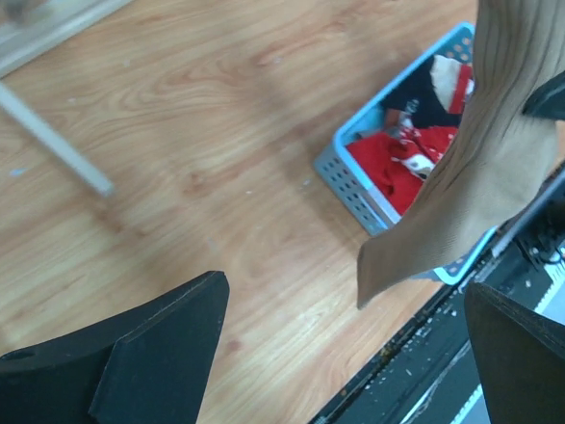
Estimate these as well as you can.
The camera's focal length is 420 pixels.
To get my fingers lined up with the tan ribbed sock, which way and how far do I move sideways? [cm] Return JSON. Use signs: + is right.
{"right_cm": 7.3}
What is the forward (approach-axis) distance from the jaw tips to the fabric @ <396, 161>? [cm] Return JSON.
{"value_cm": 29.9}
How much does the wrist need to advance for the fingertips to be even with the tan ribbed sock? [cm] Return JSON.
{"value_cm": 8.0}
